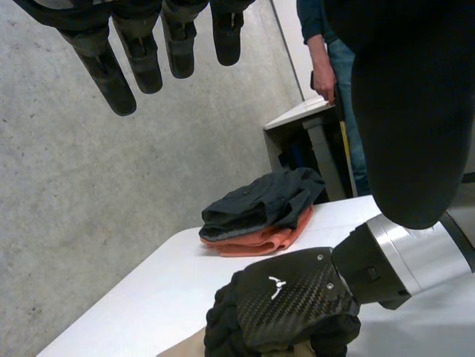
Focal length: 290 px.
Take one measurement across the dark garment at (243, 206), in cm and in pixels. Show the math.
Actual size ≈ 26.3 cm
Endpoints: (202, 214), (318, 194)
Size in pixels = √((318 − 202)² + (214 − 194)²) = 118 px
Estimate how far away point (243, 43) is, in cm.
179.2
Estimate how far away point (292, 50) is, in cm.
247.9
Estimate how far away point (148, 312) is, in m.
0.54
